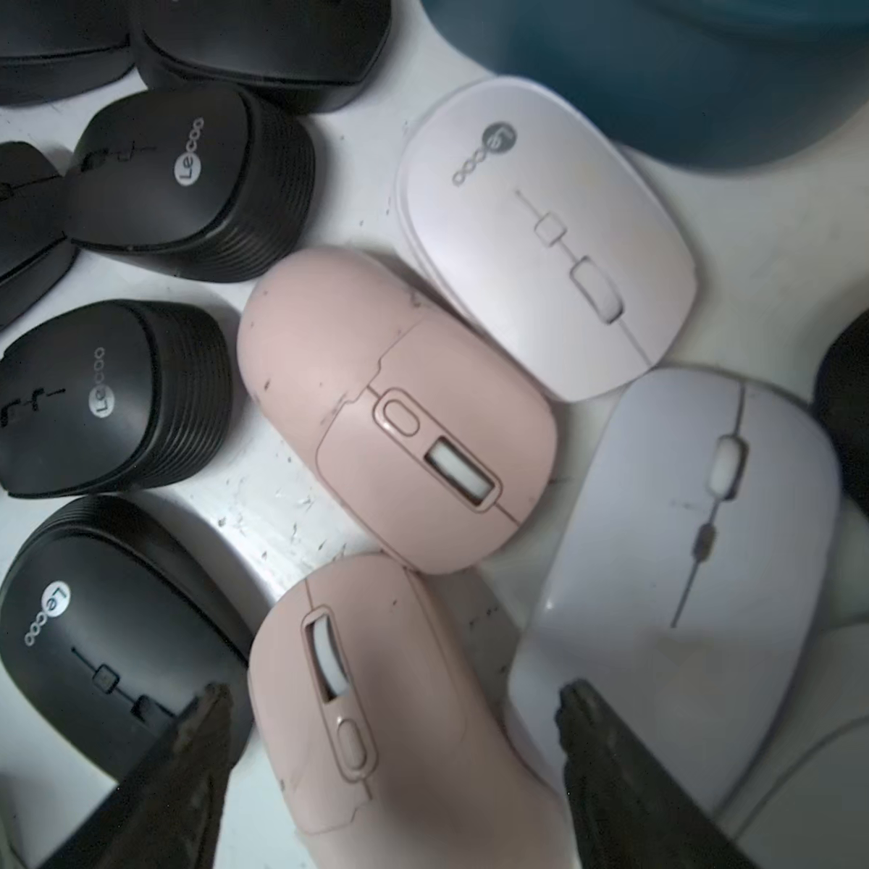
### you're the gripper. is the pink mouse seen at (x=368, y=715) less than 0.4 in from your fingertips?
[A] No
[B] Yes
A

